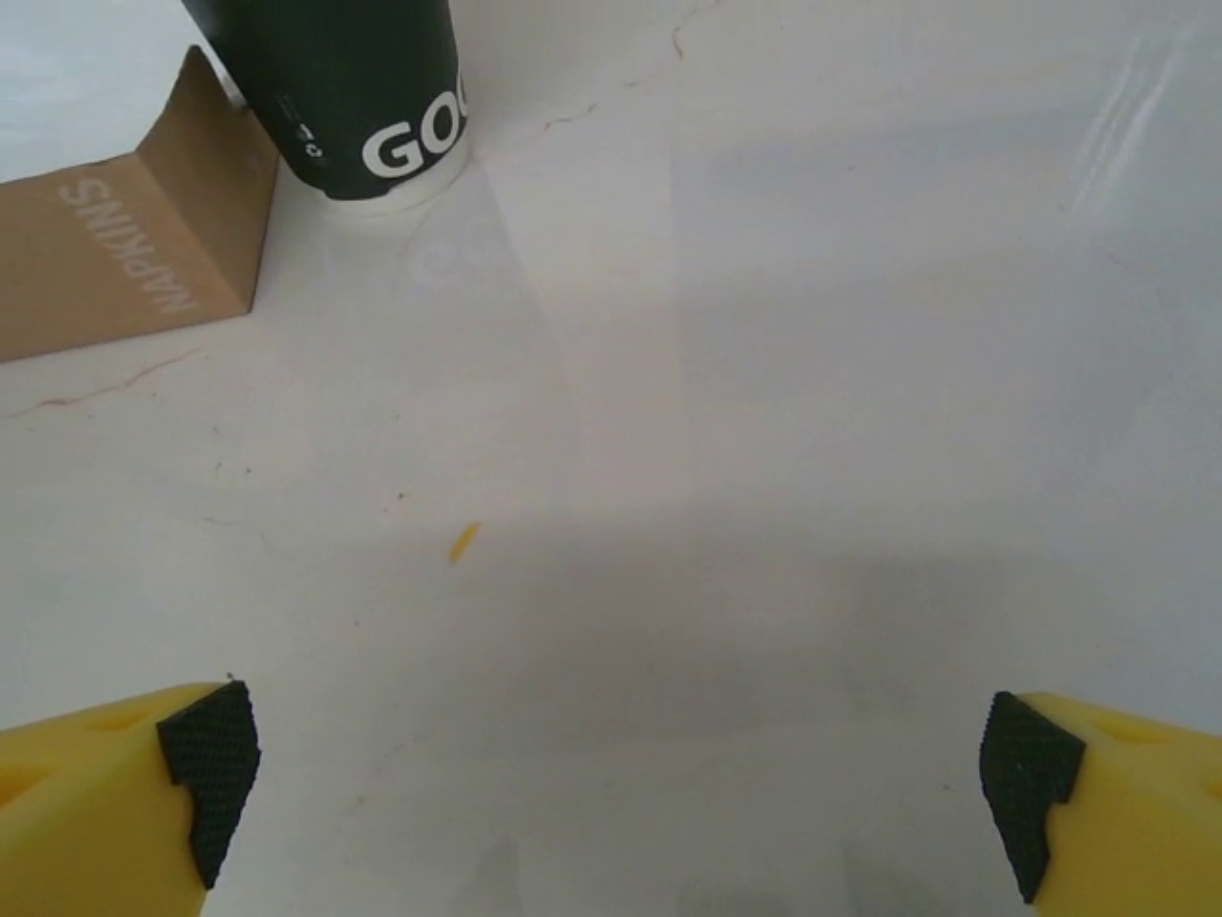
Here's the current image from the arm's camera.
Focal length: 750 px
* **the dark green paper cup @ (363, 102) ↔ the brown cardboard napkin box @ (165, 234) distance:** 69 mm
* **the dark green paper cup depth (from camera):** 222 mm
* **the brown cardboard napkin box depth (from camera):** 210 mm
